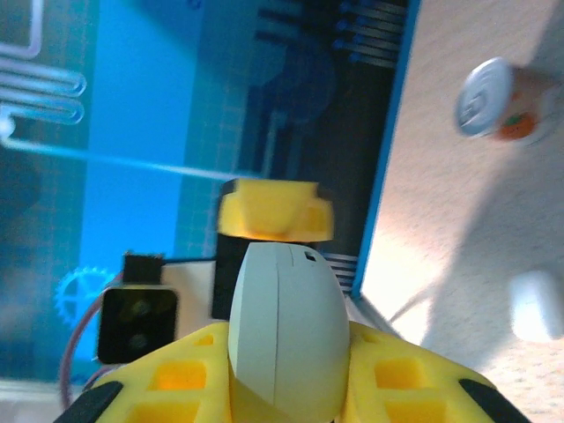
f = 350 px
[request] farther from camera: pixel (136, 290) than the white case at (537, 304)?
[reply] Nope.
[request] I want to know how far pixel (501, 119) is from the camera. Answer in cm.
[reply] 31.7 centimetres.
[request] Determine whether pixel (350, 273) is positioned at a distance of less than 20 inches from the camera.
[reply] Nope.
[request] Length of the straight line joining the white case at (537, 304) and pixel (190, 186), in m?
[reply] 0.614 metres.
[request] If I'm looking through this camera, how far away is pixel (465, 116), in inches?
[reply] 14.2 inches.
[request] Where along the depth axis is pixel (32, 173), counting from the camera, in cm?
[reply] 68.8 centimetres.
